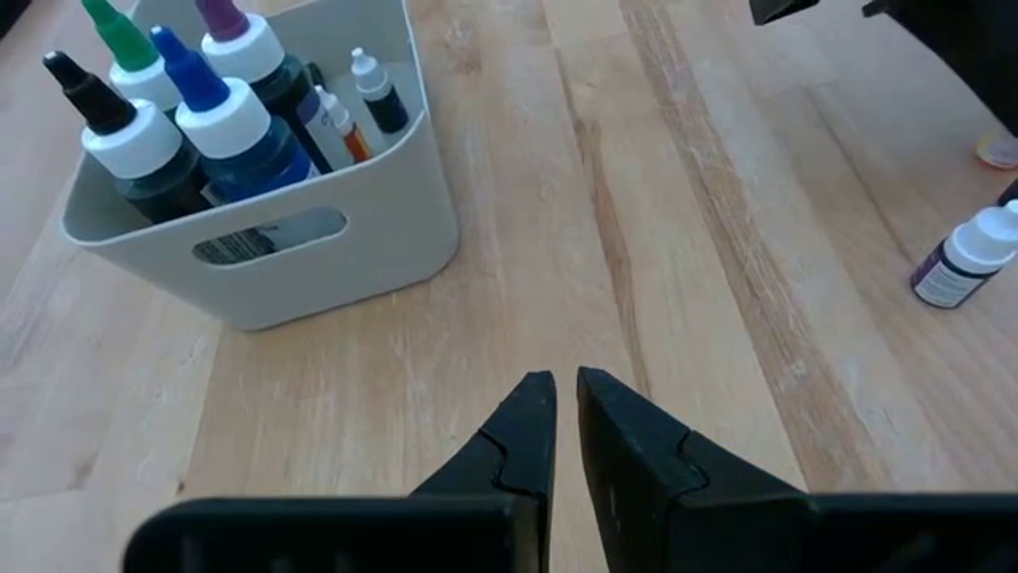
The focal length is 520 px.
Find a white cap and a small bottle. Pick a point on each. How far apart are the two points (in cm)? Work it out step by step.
White cap: at (135, 150), depth ≈ 17.7 cm
Small bottle: at (974, 253), depth ≈ 17.1 cm
Offset in the image plane ≈ 28.8 cm
Depth offset = 17.7 - 17.1 = 0.6 cm
Total distance = √(offset in the image plane² + depth offset²) = √(28.8² + 0.6²) = 28.8 cm
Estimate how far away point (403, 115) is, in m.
0.30
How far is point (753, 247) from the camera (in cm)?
22.2
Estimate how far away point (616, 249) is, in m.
0.23
